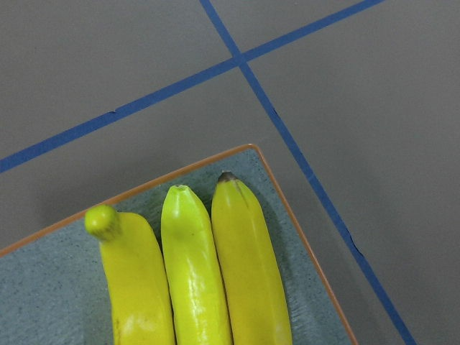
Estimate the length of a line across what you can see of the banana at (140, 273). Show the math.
Actual size ~ 3.3 cm
Edge pixels: (107, 281), (164, 268)
Size in the image = sqrt((164 - 107)**2 + (281 - 268)**2) = 58 px
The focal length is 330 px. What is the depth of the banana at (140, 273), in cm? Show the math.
Depth = focal length * actual size / size in the image = 330 * 3.3 / 58 = 18.8 cm
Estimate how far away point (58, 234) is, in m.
0.21
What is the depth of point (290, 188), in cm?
32.5
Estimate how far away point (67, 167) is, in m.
0.28
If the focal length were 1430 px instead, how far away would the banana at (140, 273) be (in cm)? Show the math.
Depth = focal length * actual size / size in the image = 1430 * 3.3 / 58 = 81.4 cm
